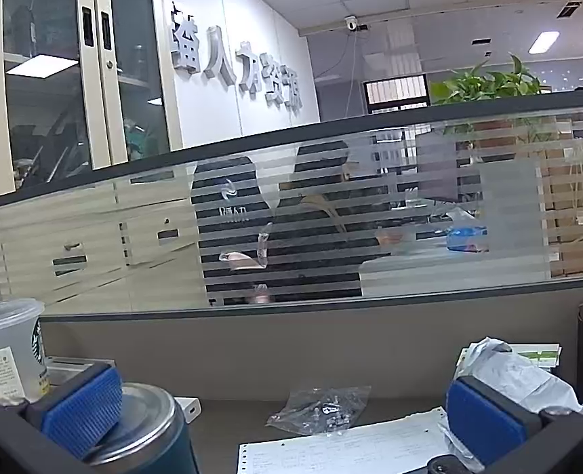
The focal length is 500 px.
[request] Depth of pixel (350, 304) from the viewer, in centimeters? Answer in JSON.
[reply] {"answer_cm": 59.3}
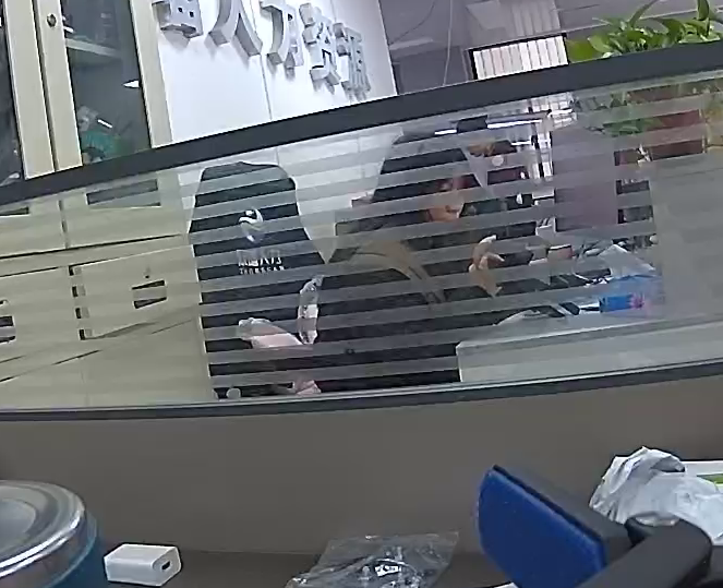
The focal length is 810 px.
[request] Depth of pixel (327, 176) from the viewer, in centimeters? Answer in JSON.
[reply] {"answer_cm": 58.5}
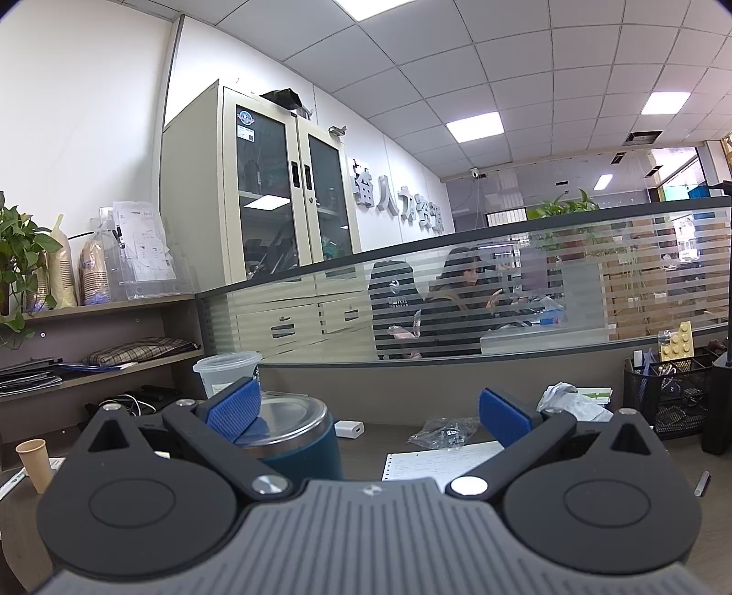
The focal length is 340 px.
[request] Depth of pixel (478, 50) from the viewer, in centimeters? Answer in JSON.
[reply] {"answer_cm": 180.5}
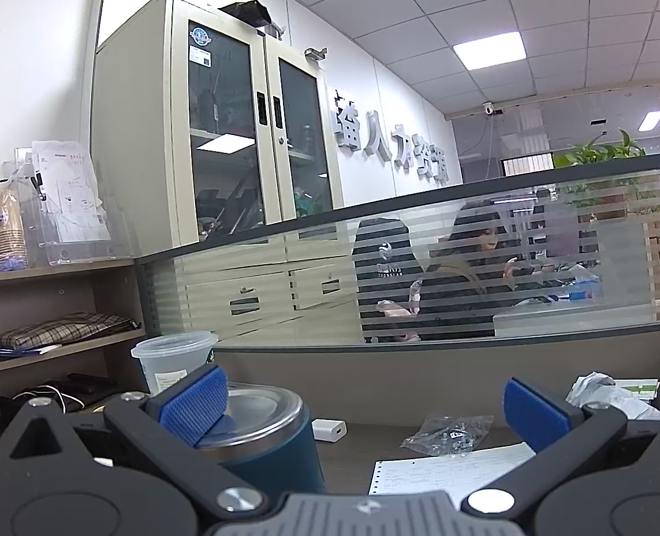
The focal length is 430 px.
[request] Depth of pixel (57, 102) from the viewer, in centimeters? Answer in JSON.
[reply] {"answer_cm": 104.5}
